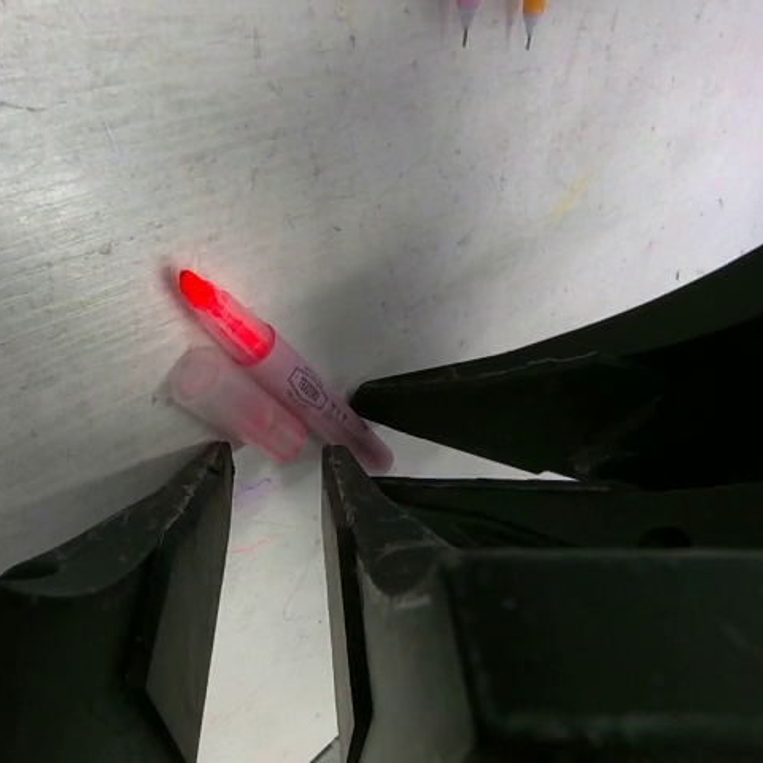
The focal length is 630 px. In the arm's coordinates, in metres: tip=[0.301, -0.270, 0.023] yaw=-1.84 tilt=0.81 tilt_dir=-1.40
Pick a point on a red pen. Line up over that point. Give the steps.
Red pen: pixel (250, 340)
Going straight down, the gripper lands at: (264, 451)
Offset right in the picture ≈ -0.003 m
Offset up in the picture ≈ 0.031 m
Picture right, in the arm's axes = (cos(yaw), sin(yaw)) = (cos(-1.84), sin(-1.84)) = (-0.266, -0.964)
Picture up, in the arm's axes = (-sin(yaw), cos(yaw)) = (0.964, -0.266)
Move = offset right × picture right + offset up × picture up = -0.003 × (-0.266, -0.964) + 0.031 × (0.964, -0.266) = (0.031, -0.005) m
Goal = tip + move = (0.301, -0.270) + (0.031, -0.005) = (0.332, -0.275) m
Length of the move = √(0.031² + (-0.005)²) = 0.031 m
Lined up before the move (within 0.02 m)? 0.031 ≥ 0.02, so no
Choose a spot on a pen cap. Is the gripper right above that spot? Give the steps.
Pen cap: pixel (210, 385)
Going straight down, the gripper lands at: (264, 451)
Offset right in the picture ≈ -0.011 m
Offset up in the picture ≈ 0.022 m
Picture right, in the arm's axes = (cos(yaw), sin(yaw)) = (cos(-1.84), sin(-1.84)) = (-0.266, -0.964)
Picture up, in the arm's axes = (-sin(yaw), cos(yaw)) = (0.964, -0.266)
Move = offset right × picture right + offset up × picture up = -0.011 × (-0.266, -0.964) + 0.022 × (0.964, -0.266) = (0.024, 0.005) m
Goal = tip + move = (0.301, -0.270) + (0.024, 0.005) = (0.325, -0.265) m
Length of the move = √(0.024² + 0.005²) = 0.025 m
Lined up (within 0.02 m)? 0.025 ≥ 0.02, so no
